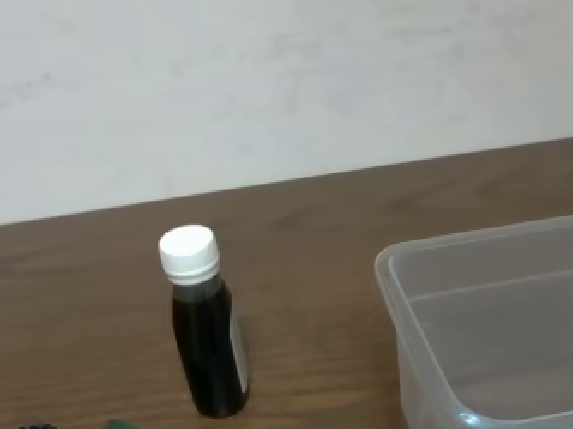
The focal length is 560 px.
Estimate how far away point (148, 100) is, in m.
0.562
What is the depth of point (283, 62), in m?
0.565
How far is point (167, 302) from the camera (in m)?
0.451
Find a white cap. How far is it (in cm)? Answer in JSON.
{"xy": [186, 244], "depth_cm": 29.8}
